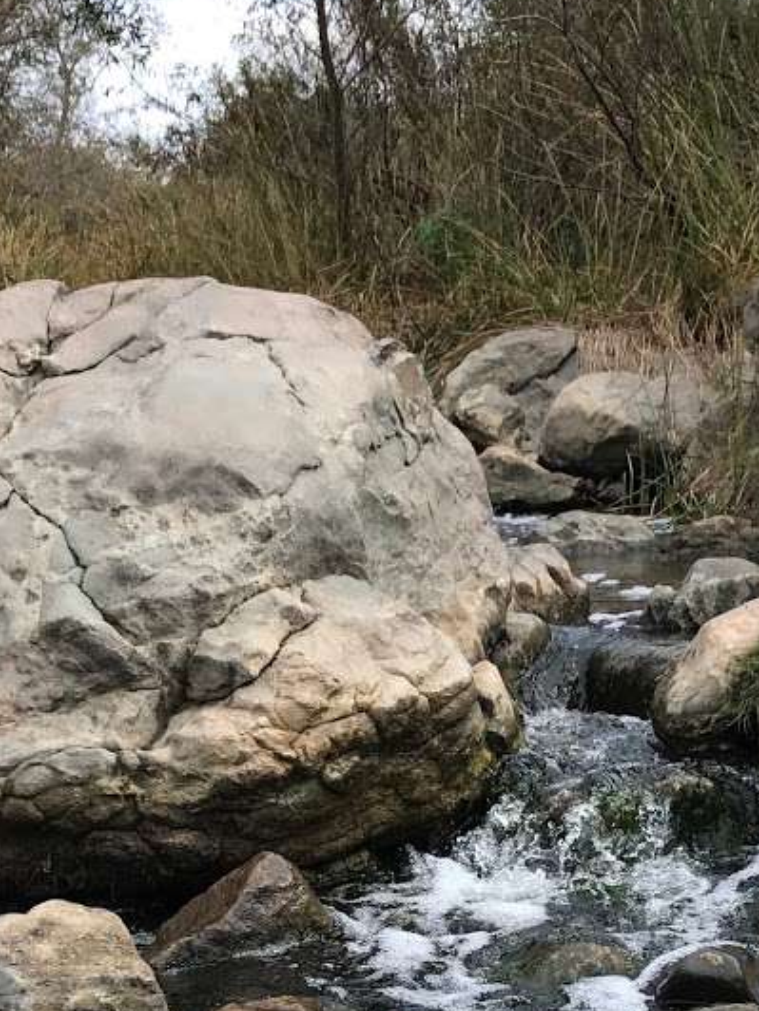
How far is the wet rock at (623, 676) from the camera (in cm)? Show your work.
Edges: (580, 670), (671, 670)
Real size ≈ 28.3 cm
Size in the image = 671 - 580 = 91 px
Focal length ≈ 1900 px
Distance from the camera = focal length · real size / size in the image = 1900 · 28.3 / 91 = 590.9 cm
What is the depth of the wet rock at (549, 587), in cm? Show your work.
Edges: (550, 543), (551, 623)
Real size ≈ 29.0 cm
Size in the image = √((551 - 550)² + (623 - 543)²) = 80 px
Distance from the camera = focal length · real size / size in the image = 1900 · 29.0 / 80 = 688.8 cm
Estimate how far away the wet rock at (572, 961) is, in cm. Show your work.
Edges: (507, 968), (637, 960)
Real size ≈ 29.0 cm
Size in the image = √((637 - 507)² + (968 - 960)²) = 130 px
Distance from the camera = focal length · real size / size in the image = 1900 · 29.0 / 130 = 423.8 cm
